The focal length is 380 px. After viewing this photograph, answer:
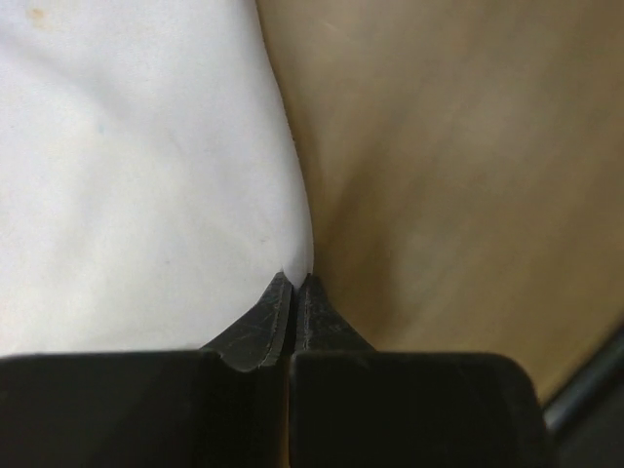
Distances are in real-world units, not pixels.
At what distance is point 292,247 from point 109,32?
0.320 ft

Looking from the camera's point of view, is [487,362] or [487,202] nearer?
[487,362]

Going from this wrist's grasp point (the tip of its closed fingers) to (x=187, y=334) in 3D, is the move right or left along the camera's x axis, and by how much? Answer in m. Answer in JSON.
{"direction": "left", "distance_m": 0.047}

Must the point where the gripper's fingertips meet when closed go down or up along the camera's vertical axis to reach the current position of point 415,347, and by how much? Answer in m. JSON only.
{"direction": "down", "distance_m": 0.028}

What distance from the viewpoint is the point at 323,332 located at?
8.7cm

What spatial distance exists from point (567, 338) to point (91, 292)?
19.6 centimetres

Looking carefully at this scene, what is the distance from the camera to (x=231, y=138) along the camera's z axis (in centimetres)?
13.5

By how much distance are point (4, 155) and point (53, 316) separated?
0.226ft

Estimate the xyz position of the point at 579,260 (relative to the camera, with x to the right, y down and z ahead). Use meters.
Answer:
(0.099, 0.008, 0.141)

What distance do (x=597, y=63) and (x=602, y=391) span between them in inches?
4.99

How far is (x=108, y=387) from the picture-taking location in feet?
0.105

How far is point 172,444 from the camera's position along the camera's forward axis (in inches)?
1.19

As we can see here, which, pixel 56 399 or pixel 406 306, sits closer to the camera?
pixel 56 399

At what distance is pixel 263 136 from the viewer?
13.4 cm

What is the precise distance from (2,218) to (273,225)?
0.372ft

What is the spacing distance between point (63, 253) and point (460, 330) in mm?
165

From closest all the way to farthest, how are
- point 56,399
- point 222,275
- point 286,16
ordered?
point 56,399, point 286,16, point 222,275

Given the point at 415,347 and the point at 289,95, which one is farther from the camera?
the point at 415,347

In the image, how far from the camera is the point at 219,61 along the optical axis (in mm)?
129

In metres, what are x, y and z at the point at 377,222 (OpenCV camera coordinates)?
(0.024, -0.006, 0.145)

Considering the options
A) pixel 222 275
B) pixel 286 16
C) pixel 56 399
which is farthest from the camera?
pixel 222 275

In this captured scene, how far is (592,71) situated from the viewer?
0.408 ft

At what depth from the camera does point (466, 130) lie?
0.437 ft

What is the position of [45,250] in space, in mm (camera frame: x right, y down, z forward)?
(-112, 4, 157)

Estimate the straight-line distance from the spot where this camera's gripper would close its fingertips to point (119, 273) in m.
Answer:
0.074

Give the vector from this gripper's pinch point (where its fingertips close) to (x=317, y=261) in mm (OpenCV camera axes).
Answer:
(7, -7, 2)

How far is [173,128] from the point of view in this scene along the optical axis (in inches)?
5.37
